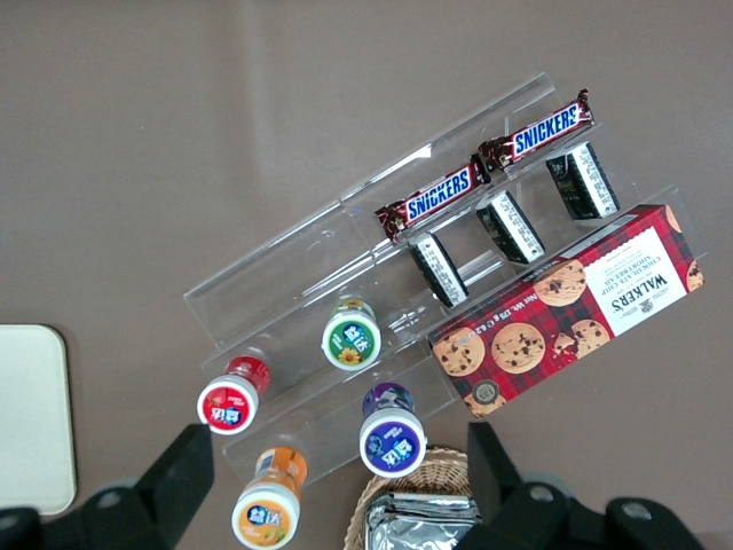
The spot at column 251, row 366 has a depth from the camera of nineteen inches.
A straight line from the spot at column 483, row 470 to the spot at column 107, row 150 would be twenty-three inches long.
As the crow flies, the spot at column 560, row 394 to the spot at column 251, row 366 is sixteen inches.
